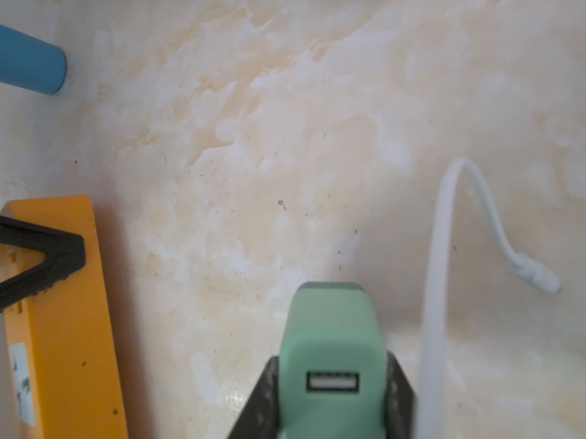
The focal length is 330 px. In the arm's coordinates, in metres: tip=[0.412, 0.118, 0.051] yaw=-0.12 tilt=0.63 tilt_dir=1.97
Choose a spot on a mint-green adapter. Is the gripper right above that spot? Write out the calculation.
Mint-green adapter: pixel (330, 326)
Going straight down, the gripper lands at: (330, 378)
Offset right in the picture ≈ 0.006 m
Offset up in the picture ≈ 0.020 m
Picture right, in the arm's axes = (cos(yaw), sin(yaw)) = (cos(-0.12), sin(-0.12)) = (0.993, -0.120)
Picture up, in the arm's axes = (-sin(yaw), cos(yaw)) = (0.120, 0.993)
Move = offset right × picture right + offset up × picture up = 0.006 × (0.993, -0.120) + 0.020 × (0.120, 0.993) = (0.008, 0.019) m
Target = tip + move = (0.412, 0.118) + (0.008, 0.019) = (0.420, 0.137) m
Length of the move = √(0.008² + 0.019²) = 0.021 m
Lined up (within 0.02 m)? 0.021 ≥ 0.02, so no
